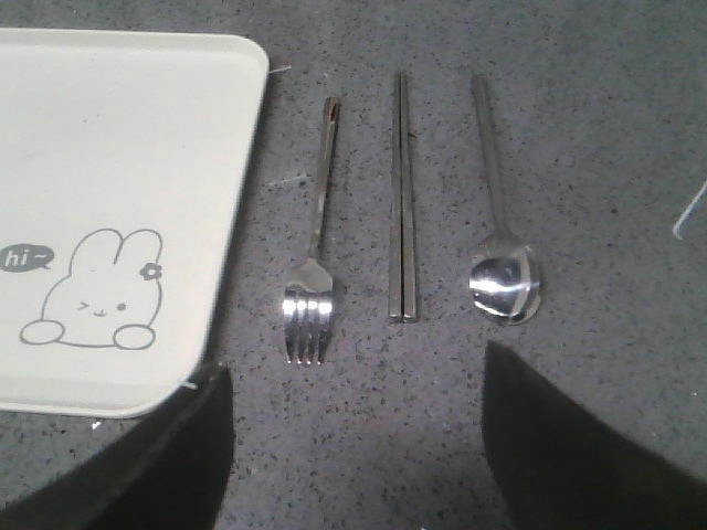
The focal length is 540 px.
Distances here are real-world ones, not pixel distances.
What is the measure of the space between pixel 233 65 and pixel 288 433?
10.02 inches

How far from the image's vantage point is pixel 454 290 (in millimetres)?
282

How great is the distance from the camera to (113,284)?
0.29 metres

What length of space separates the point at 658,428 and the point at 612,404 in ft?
0.07

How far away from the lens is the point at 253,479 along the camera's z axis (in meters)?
0.23

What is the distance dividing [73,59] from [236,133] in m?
0.14

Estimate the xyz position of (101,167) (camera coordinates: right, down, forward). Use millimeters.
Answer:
(-150, -51, 330)

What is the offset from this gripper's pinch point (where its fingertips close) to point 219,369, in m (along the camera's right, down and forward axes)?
(-0.029, -0.008, -0.007)

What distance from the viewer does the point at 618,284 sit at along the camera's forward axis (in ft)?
0.92

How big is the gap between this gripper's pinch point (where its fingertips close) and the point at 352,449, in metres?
0.14

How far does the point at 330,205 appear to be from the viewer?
31.4 centimetres

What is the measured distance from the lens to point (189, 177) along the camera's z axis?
32.5 centimetres

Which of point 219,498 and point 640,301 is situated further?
point 640,301

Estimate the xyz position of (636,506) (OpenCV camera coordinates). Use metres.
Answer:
(0.033, 0.029, 0.064)

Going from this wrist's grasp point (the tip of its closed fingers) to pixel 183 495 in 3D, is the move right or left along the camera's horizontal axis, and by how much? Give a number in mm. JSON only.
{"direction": "left", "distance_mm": 29}

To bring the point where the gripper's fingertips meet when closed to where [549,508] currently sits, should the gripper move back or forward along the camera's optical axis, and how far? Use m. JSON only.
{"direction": "back", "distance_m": 0.031}

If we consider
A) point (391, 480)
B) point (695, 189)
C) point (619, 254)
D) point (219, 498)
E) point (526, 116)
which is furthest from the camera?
point (526, 116)

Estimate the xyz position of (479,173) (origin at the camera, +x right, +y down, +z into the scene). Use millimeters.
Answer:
(77, -47, 324)

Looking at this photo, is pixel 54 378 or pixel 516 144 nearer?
pixel 54 378

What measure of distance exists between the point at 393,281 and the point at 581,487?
0.21 m

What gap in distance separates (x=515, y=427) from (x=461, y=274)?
0.19 m

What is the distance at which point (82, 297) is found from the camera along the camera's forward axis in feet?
0.93

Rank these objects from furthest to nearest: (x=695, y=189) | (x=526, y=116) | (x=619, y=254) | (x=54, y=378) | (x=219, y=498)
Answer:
(x=526, y=116) → (x=695, y=189) → (x=619, y=254) → (x=54, y=378) → (x=219, y=498)

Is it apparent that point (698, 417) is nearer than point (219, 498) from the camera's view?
No

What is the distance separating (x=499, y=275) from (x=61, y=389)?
22.1 centimetres

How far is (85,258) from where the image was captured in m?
0.29

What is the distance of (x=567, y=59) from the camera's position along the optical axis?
379 mm
